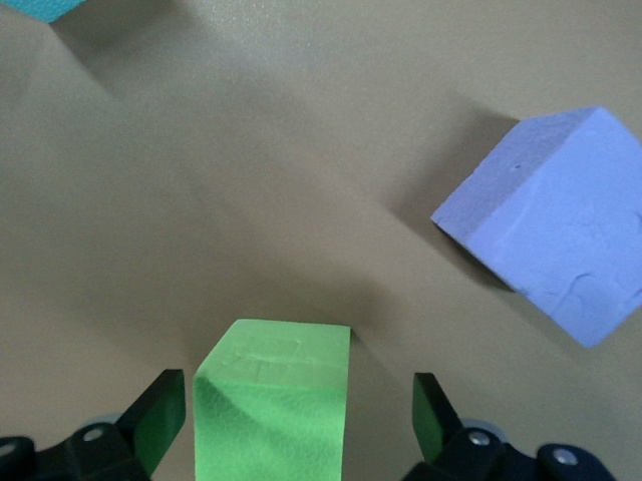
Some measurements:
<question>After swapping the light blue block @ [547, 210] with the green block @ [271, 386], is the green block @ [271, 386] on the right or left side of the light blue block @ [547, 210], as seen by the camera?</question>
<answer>Right.</answer>
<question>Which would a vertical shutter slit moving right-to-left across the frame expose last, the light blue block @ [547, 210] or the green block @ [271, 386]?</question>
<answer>The green block.</answer>
